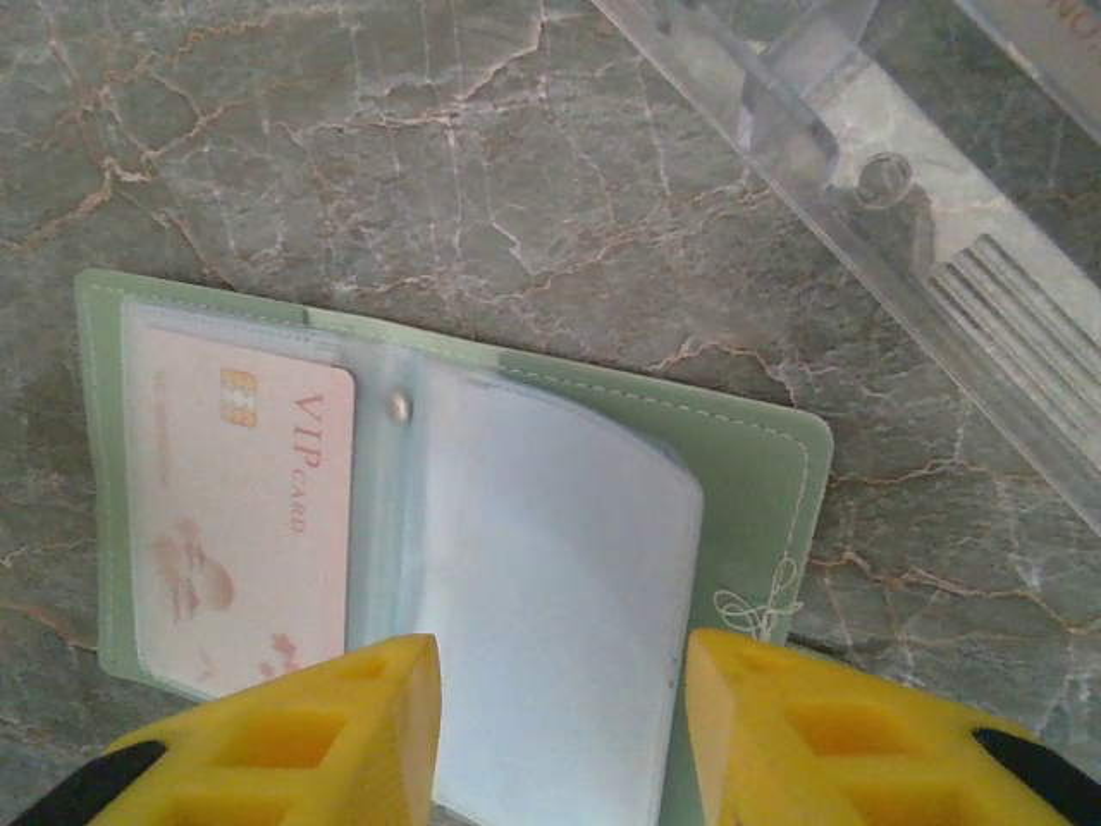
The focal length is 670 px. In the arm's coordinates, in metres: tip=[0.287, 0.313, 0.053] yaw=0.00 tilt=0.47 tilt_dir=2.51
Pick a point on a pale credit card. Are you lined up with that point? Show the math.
Pale credit card: at (238, 443)
Going straight down, the gripper lands at: (621, 576)
Error right in the picture ≈ -0.082 m
Error up in the picture ≈ 0.019 m
Picture right, in the arm's axes = (cos(yaw), sin(yaw)) = (cos(0.00), sin(0.00)) = (1.000, 0.000)
Picture up, in the arm's axes = (-sin(yaw), cos(yaw)) = (0.000, 1.000)
Move = error right × picture right + error up × picture up = -0.082 × (1.000, 0.000) + 0.019 × (0.000, 1.000) = (-0.082, 0.019) m
Goal = tip + move = (0.287, 0.313) + (-0.082, 0.019) = (0.205, 0.332) m
Distance to move = √((-0.082)² + 0.019²) = 0.084 m
Lined up (within 0.02 m)? 0.084 ≥ 0.02, so no
